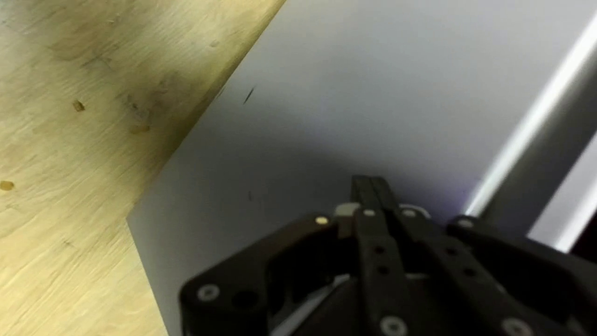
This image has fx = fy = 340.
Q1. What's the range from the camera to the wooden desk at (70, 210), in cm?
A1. about 35.8 centimetres

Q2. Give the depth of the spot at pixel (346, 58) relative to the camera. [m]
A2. about 0.220 metres

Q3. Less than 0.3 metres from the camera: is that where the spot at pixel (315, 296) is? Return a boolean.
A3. true

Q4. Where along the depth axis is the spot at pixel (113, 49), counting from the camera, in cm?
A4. about 32.8 centimetres

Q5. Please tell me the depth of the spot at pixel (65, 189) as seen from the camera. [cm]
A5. about 34.8 centimetres

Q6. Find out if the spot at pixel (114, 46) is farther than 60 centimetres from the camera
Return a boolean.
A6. false

